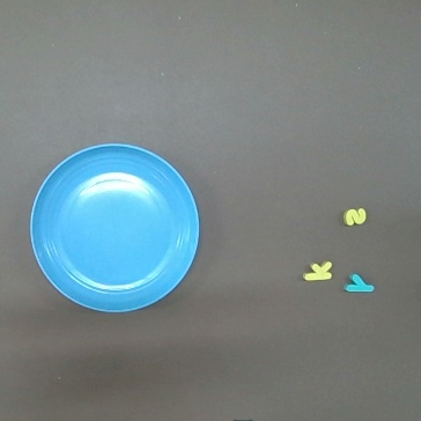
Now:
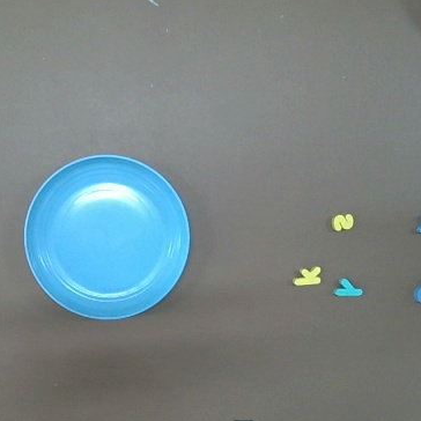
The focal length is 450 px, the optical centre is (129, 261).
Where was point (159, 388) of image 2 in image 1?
[164, 383]
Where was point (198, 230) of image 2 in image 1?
[207, 223]
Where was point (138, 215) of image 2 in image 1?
[146, 206]
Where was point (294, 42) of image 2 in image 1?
[309, 31]
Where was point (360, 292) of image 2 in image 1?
[371, 288]
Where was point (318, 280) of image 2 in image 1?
[329, 275]
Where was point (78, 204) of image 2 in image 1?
[85, 194]
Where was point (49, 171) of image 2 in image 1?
[56, 160]
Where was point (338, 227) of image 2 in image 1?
[350, 221]
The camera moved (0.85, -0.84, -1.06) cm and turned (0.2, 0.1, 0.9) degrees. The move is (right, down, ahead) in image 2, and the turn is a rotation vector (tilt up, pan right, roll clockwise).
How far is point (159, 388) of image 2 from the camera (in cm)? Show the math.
Match in image 1: (164, 383)
Lens distortion: small
With the camera's turn undone = (164, 383) rotated by (-0.2, -0.1, -0.9) degrees = (165, 384)
Parallax in x = 165 - 159 = 6 px, too small to triangulate
Depth by eye ≈ 58.7 cm
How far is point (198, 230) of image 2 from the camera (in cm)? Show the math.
Match in image 1: (207, 223)
Lens distortion: small
With the camera's turn undone = (207, 223) rotated by (-0.2, -0.1, -0.9) degrees = (206, 223)
Parallax in x = 206 - 198 = 8 px, too small to triangulate
Depth by eye ≈ 55.9 cm
